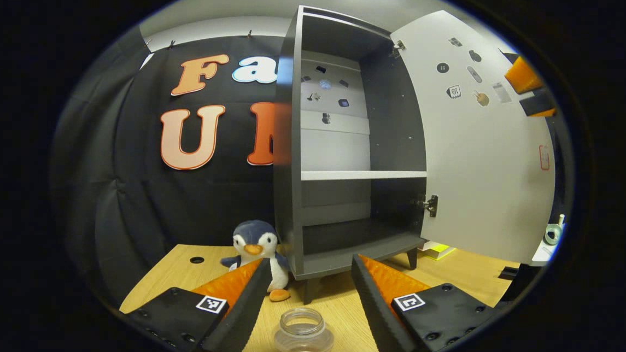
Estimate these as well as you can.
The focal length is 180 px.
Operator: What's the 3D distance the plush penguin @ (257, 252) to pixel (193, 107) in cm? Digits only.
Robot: 70.3
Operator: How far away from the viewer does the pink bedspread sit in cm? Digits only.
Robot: Not in view
